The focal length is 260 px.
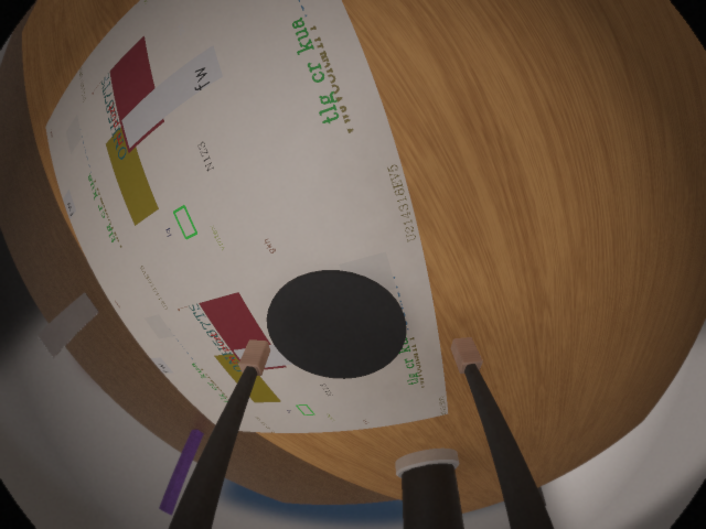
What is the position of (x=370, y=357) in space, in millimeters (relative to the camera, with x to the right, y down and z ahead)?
(12, 66, 175)

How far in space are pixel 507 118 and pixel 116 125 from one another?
0.819 feet

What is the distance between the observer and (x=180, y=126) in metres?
0.111

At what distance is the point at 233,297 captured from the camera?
162 mm

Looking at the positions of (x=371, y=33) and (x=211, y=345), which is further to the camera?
(x=211, y=345)

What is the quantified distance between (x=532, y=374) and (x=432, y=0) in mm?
300

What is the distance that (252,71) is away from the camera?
0.099m

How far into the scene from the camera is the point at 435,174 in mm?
122

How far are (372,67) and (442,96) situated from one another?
3.7 centimetres

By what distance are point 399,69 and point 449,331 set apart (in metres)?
0.163

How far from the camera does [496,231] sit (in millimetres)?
133

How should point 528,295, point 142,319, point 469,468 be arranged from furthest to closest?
1. point 469,468
2. point 142,319
3. point 528,295

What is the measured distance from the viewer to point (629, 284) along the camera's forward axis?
143 mm

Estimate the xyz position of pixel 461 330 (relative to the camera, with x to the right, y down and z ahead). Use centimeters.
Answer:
(7.7, 4.6, 16.6)

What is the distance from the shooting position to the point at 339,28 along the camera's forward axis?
88mm

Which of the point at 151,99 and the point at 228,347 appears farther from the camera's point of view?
the point at 228,347

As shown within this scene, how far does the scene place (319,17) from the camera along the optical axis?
0.085 meters

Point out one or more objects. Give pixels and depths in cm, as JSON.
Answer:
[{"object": "coaster", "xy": [337, 324], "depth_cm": 16.2}]
